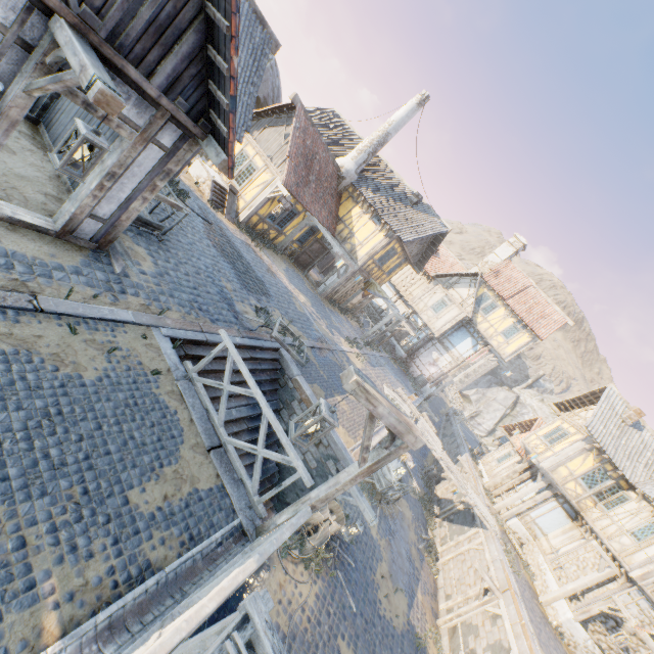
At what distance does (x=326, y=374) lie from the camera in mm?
12305

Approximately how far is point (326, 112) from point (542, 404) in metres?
57.1

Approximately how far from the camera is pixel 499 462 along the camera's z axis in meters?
25.7

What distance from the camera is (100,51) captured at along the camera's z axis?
3.93 metres

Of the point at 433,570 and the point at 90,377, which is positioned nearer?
the point at 90,377

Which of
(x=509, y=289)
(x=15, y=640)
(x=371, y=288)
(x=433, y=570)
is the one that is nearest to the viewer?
(x=15, y=640)

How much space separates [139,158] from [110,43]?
1.71m

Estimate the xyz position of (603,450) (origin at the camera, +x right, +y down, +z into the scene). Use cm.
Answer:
(1465, 653, 1733)

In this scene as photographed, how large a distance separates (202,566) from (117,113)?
5275mm

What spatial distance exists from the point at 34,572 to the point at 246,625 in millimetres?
2731

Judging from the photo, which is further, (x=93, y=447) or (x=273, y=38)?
(x=273, y=38)

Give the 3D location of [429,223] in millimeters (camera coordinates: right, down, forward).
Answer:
(6517, -6582, 20750)

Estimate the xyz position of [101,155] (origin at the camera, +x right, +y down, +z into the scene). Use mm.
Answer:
(-2513, -1909, 3646)

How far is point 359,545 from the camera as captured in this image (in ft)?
41.9

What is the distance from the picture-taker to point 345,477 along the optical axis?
14.9 feet

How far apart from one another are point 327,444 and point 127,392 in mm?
6058

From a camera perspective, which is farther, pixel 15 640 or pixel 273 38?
pixel 273 38

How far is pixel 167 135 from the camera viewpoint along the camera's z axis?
5.40 m

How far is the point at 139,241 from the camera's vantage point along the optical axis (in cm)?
780

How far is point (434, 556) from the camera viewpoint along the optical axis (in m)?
17.2

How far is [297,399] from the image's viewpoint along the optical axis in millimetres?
10031

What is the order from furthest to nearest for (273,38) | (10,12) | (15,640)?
(273,38) > (10,12) > (15,640)

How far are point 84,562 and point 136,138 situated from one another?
564 cm
